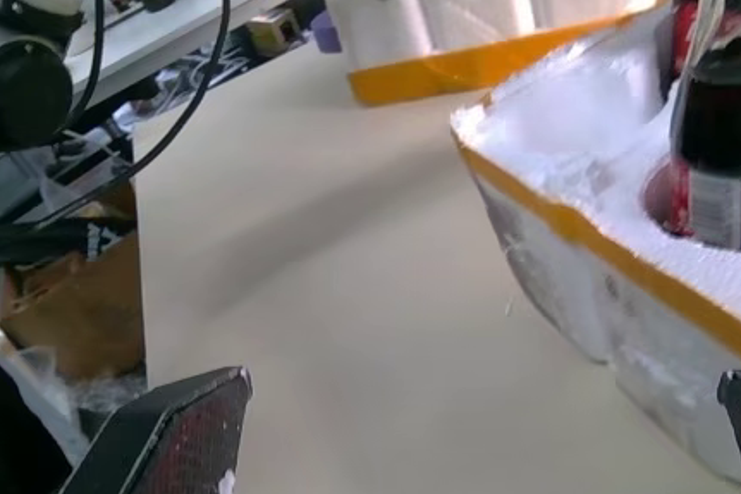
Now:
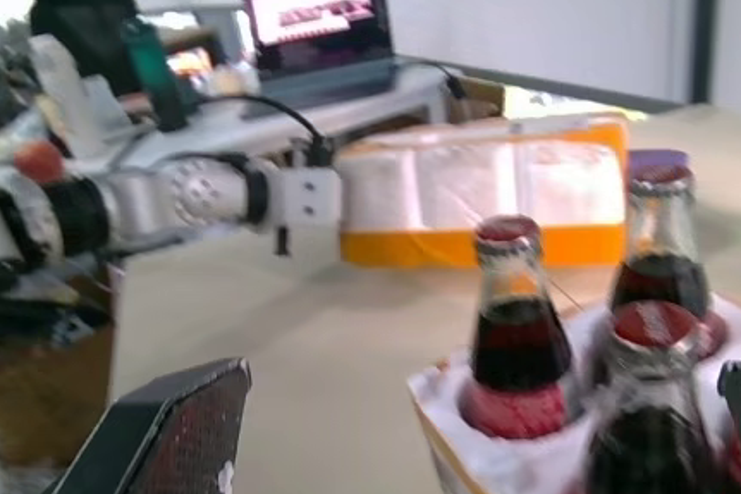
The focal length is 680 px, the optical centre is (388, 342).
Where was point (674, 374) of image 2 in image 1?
out of view
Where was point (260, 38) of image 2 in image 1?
out of view
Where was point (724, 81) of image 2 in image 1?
out of view
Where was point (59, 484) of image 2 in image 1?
on the gripper
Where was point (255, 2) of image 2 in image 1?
out of view
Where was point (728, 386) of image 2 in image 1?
on the gripper
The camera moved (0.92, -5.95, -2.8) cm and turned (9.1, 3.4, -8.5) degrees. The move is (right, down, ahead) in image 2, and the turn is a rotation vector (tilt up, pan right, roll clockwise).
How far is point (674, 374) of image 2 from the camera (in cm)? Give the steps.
In image 1: out of view, so can't triangulate
Depth ≈ 19.9 cm
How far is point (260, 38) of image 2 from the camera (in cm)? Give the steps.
In image 1: out of view, so can't triangulate
Depth ≈ 133.6 cm
